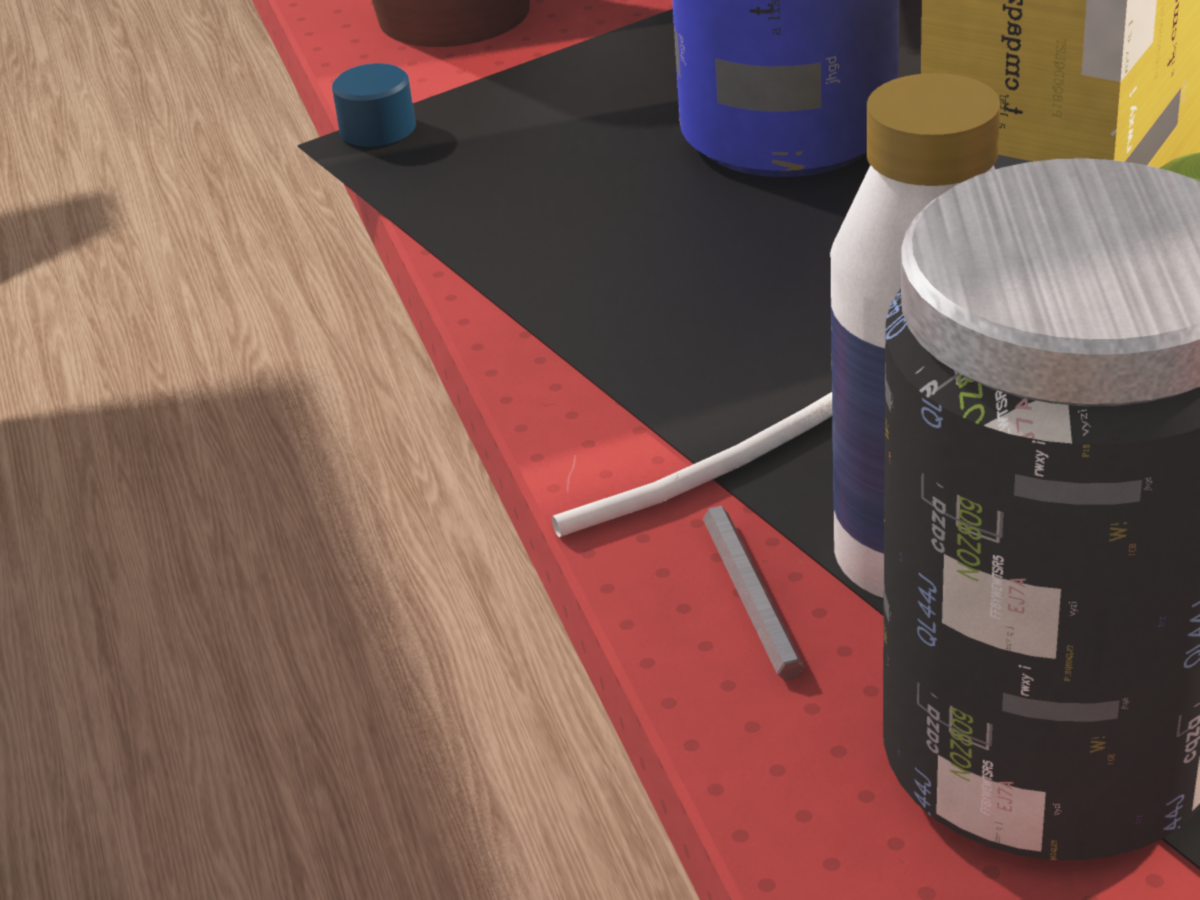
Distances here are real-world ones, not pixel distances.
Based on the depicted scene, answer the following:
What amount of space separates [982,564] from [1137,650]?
0.120ft

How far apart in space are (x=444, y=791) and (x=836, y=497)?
103.4cm

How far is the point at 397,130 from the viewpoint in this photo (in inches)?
29.29

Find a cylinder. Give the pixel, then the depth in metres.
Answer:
(373,105), 0.735 metres

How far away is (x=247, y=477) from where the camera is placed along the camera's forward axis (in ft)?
6.07

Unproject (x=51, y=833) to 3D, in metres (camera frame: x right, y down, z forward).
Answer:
(-0.409, 0.286, 1.513)

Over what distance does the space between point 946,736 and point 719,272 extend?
254mm

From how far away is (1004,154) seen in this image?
2.042 feet

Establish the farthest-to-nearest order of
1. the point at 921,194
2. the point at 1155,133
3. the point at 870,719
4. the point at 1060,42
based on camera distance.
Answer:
1. the point at 1155,133
2. the point at 1060,42
3. the point at 870,719
4. the point at 921,194

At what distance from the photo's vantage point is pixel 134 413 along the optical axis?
194.6 cm

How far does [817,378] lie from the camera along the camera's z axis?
1.992 ft

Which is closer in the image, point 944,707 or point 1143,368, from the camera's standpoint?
point 1143,368

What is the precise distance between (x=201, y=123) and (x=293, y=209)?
26.2cm

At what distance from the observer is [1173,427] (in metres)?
0.38

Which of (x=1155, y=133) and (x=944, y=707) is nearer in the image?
(x=944, y=707)

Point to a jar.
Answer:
[1046, 509]

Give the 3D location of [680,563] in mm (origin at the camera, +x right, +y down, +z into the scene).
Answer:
(22, 30, 545)

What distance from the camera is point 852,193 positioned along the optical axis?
2.272 feet

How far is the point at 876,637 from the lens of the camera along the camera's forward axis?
1.692 ft
